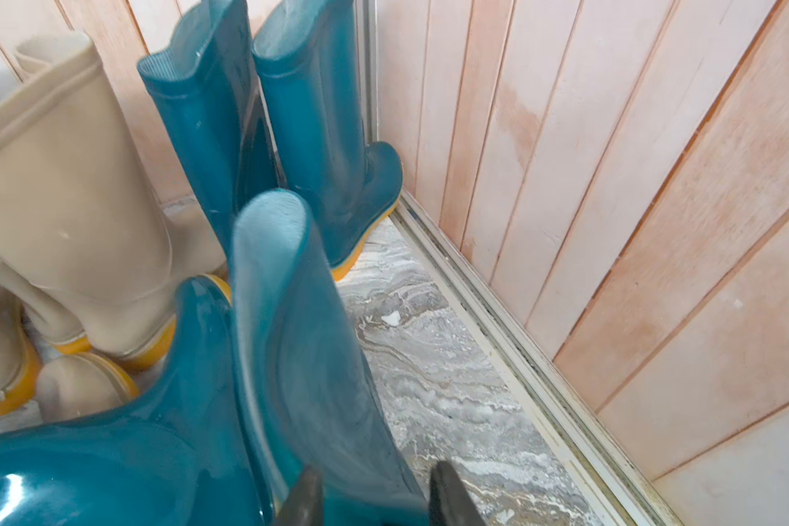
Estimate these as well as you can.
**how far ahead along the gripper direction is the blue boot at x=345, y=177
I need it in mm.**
Roughly 342 millimetres.

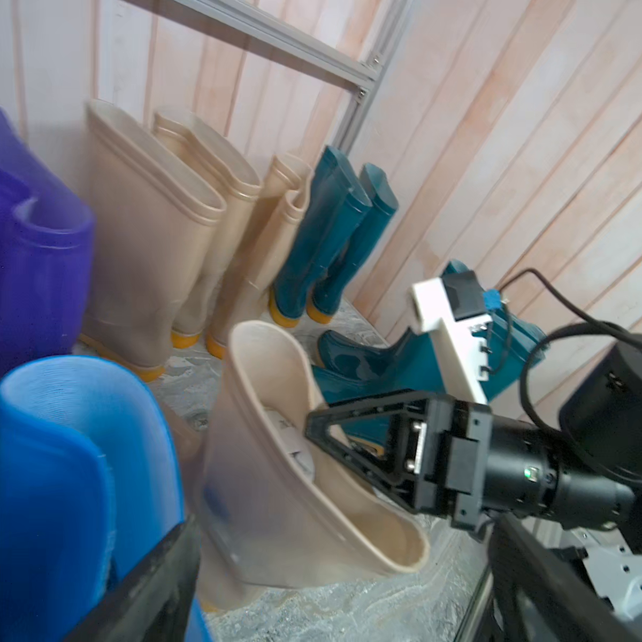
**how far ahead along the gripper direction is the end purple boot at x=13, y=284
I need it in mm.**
Roughly 164 millimetres.

